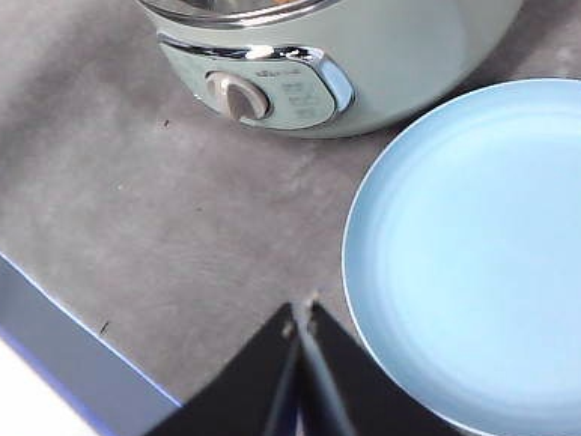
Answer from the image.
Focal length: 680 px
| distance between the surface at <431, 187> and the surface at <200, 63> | 154 mm |
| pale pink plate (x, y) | Pale pink plate not visible |
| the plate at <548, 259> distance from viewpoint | 363 mm |
